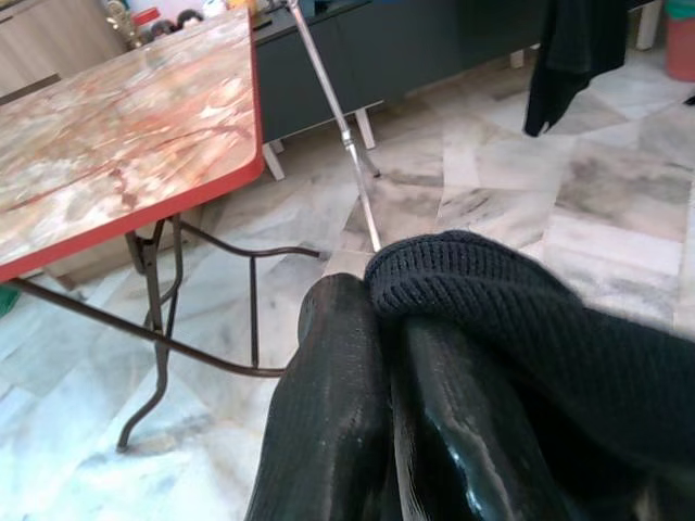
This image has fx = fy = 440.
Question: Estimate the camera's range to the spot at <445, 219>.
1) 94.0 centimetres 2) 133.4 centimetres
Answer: 2

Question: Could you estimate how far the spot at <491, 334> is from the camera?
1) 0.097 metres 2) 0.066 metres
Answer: 2

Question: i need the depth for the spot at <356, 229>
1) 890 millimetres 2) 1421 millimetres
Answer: 2

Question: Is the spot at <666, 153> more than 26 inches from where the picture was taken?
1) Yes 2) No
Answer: 1

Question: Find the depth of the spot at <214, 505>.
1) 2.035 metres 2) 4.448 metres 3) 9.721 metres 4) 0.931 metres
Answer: 4

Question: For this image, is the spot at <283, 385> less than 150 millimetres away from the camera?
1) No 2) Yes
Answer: 2

